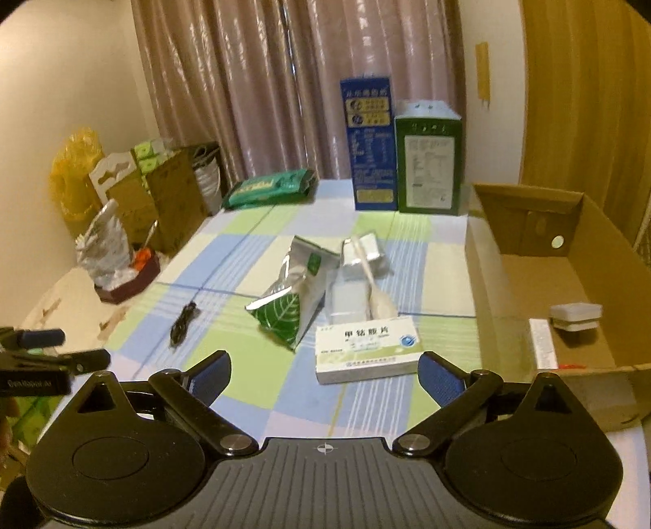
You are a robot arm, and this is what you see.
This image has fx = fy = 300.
Query: Along the viewing direction, how far away is the spot at (553,274)? No need to be exact. Spell it out.
Result: forty centimetres
Query: closest to cam between the spot at (188,204) and the spot at (191,122)?
Result: the spot at (188,204)
Query: Judge whether the spot at (271,478) lies more than 2 centimetres away from the camera. Reply YES or NO.
Result: YES
Query: Between the spot at (173,336) and the spot at (441,222), how much farther out is the latter? No need to be exact. Spell it out.
Result: fifteen centimetres
Query: Compute the depth of the spot at (269,311) in camera coordinates. No need to be exact. Spell it out.
Result: thirty-nine centimetres
Query: What's the spatial distance between the spot at (191,122) and the spot at (269,311)? No need to be exact. Spell it out.
Result: one hundred seventy-six centimetres
